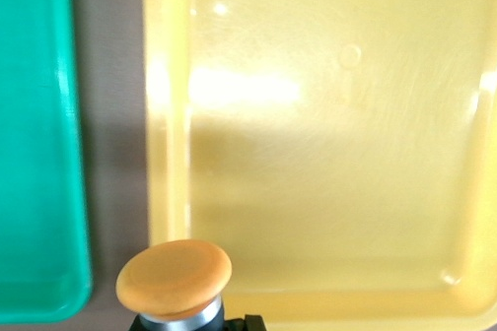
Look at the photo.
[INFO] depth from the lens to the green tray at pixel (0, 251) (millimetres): 269
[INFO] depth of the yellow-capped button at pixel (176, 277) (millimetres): 131
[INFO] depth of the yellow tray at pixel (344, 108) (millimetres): 264
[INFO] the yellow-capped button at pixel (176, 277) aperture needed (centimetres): 3.9
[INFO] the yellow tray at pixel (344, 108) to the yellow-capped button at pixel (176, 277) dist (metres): 0.188
